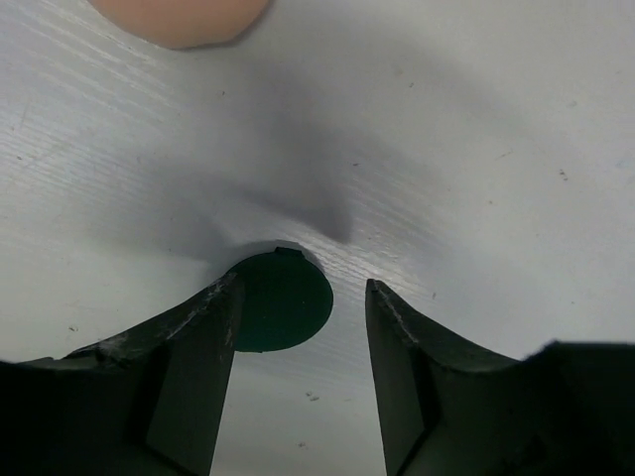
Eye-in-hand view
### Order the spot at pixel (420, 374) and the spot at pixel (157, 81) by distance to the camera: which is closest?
The spot at pixel (420, 374).

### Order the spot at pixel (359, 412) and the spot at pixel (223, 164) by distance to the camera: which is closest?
The spot at pixel (223, 164).

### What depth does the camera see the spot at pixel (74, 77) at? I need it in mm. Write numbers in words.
One hundred eighteen millimetres.

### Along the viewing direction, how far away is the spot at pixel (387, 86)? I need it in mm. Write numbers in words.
One hundred thirty-seven millimetres.

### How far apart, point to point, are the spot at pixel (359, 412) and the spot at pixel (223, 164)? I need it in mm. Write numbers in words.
One hundred fifty-nine millimetres.

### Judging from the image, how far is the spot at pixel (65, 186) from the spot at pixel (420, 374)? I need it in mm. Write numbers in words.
One hundred thirty millimetres.

